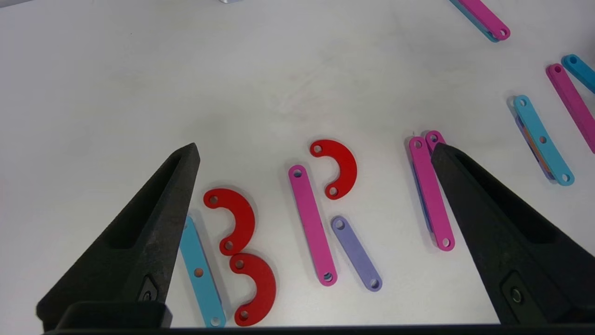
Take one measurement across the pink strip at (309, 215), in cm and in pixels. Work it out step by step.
Real span ≈ 13.2 cm
Edges: (295, 165), (330, 285)
Apparent span = √((330 - 295)² + (285 - 165)²) = 125 px
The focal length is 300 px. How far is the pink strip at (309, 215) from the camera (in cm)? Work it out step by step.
Depth = focal length × real span / apparent span = 300 × 13.2 / 125 = 31.7 cm
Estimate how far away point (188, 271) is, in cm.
29.9
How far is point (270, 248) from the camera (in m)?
0.320
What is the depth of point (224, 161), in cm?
33.2
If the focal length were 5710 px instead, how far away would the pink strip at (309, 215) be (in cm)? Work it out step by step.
Depth = focal length × real span / apparent span = 5710 × 13.2 / 125 = 603.0 cm
